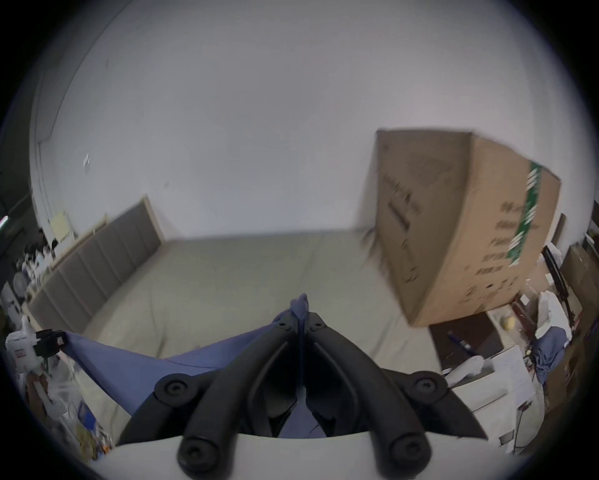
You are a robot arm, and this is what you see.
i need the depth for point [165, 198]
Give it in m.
0.992 metres
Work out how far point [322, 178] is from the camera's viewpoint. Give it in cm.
83.4 centimetres
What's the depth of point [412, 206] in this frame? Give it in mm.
415 millimetres
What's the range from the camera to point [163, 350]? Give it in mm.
408 millimetres
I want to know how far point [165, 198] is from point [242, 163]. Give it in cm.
66.3 centimetres
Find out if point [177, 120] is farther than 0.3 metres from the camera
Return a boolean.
True
